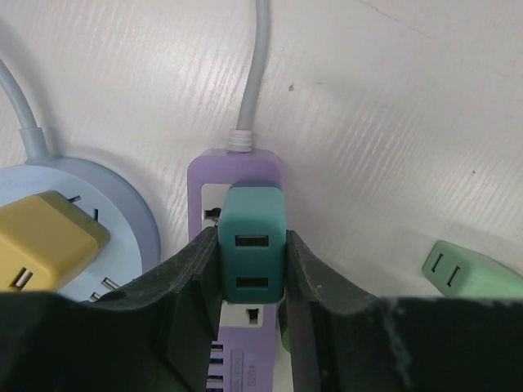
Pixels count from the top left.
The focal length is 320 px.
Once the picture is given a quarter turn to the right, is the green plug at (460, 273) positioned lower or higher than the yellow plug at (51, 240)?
Lower.
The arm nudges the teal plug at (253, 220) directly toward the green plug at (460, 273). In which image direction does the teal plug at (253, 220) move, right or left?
Right.
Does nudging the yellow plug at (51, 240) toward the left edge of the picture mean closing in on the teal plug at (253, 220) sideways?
No.
